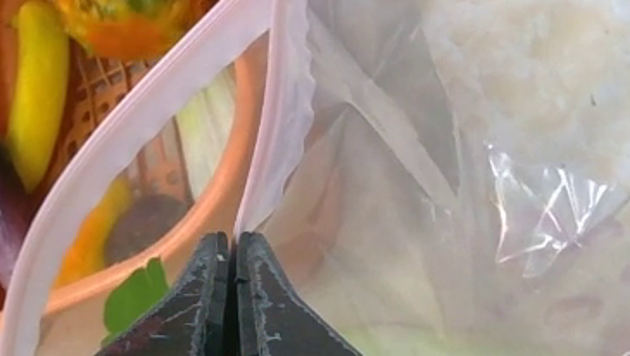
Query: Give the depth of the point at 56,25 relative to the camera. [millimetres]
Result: 533 millimetres
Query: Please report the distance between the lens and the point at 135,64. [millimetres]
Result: 523 millimetres
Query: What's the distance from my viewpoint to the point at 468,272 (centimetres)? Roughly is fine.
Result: 38 centimetres
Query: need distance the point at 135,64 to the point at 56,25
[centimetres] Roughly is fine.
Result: 7 centimetres
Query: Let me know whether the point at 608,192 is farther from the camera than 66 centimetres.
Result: no
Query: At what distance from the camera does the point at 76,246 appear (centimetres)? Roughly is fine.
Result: 43 centimetres
